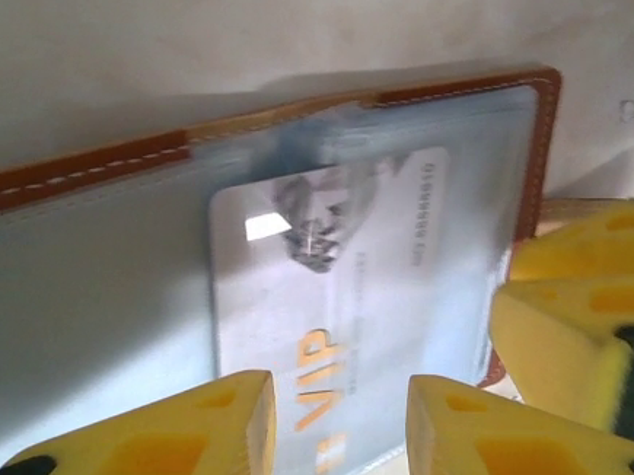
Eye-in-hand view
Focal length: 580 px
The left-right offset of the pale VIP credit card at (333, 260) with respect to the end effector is 0.002 m left.
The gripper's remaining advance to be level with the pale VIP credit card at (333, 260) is 0.035 m.
